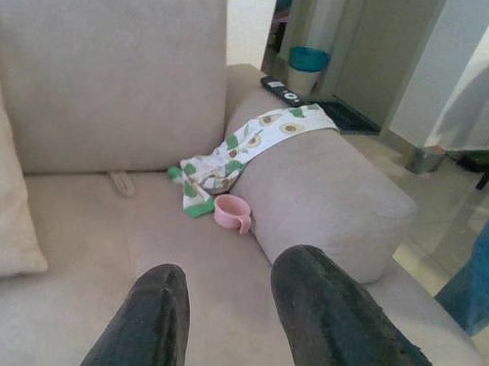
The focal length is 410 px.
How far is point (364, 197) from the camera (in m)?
0.694
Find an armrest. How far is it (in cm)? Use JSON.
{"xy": [322, 188], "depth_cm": 72.7}
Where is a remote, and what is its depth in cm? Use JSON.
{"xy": [281, 85], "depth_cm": 99.3}
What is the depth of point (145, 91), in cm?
88.3
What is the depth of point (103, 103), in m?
0.867
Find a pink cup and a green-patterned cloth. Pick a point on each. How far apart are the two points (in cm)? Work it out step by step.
Pink cup: at (231, 213), depth ~ 83.2 cm
Green-patterned cloth: at (257, 141), depth ~ 87.3 cm
Difference across the image ~ 16.7 cm
Depth difference = 87.3 - 83.2 = 4.1 cm
Total distance = sqrt(difference across the image**2 + depth difference**2) = sqrt(16.7**2 + 4.1**2) = 17.2 cm
